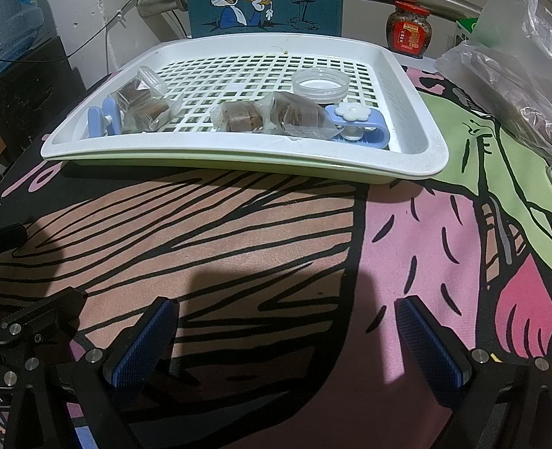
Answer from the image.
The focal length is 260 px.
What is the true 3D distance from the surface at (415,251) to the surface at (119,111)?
Straight-line distance, the surface at (415,251) to the surface at (119,111): 221 millimeters.

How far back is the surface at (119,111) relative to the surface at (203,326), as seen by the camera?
Compared with the surface at (203,326), the surface at (119,111) is farther from the lens by 52 millimeters.

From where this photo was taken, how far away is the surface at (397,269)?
The depth of the surface at (397,269) is 120 millimeters.

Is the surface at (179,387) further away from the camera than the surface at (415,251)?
No

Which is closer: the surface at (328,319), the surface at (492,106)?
The surface at (328,319) and the surface at (492,106) differ in depth, and the closer of them is the surface at (328,319).

